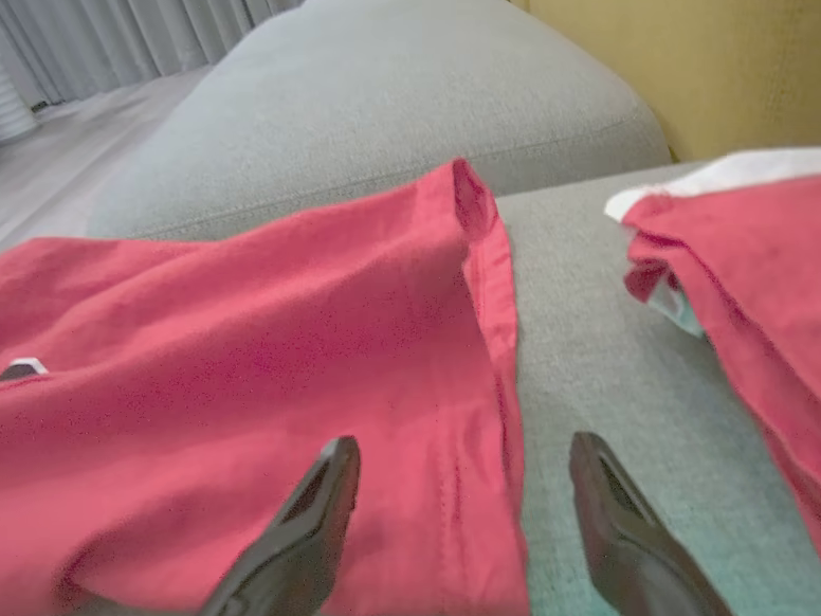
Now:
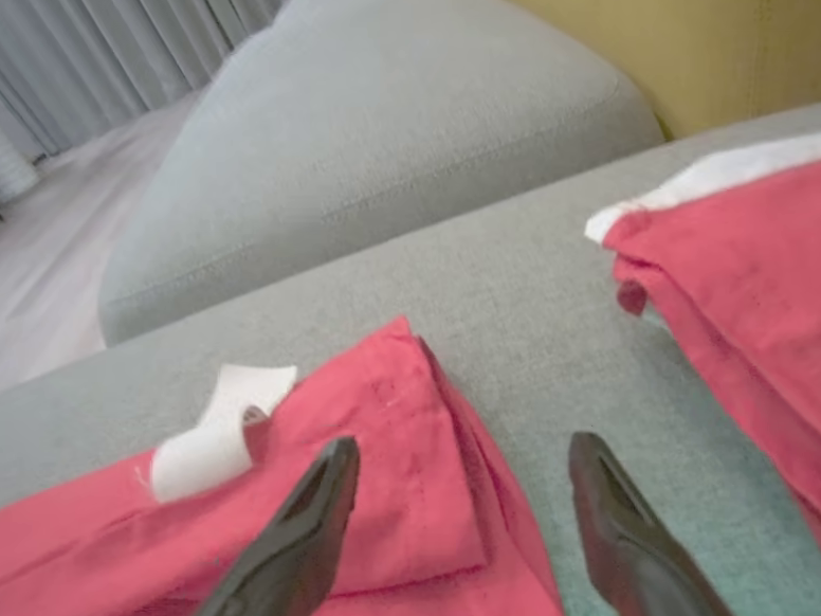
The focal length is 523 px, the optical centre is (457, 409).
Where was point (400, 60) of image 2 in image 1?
[425, 53]
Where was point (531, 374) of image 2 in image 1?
[532, 348]
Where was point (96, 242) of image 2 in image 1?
[86, 196]
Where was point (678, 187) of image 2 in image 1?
[701, 179]
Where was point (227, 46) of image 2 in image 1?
[250, 24]
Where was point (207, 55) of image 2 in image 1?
[228, 31]
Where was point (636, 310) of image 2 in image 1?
[643, 296]
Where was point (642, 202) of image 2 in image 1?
[665, 188]
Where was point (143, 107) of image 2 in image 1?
[155, 71]
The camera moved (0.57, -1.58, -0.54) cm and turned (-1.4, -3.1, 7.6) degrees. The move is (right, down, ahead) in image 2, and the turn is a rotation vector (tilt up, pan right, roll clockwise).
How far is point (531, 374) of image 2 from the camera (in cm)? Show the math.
Same point in image 1: (532, 348)
Lens distortion: small
Without the rotation = (532, 348) rotated by (1.4, 3.1, -7.6) degrees = (552, 323)
Parallax in y = 323 - 374 = -51 px
Pixels from centre = 323 - 409 = -86 px
Depth = (focal length * move down - pixels from centre * move ahead) / parallax = (523 * (-1.58) - (-86) * (-0.54)) / (-51) = (-826.34 - 46.44) / (-51) = -872.78 / (-51) = 17.1 cm
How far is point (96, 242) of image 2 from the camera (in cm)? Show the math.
Same point in image 1: (86, 196)
Lens distortion: small
Without the rotation = (86, 196) rotated by (1.4, 3.1, -7.6) degrees = (99, 237)
Parallax in y = 237 - 242 = -5 px, too small to triangulate
Depth ~ 164.9 cm
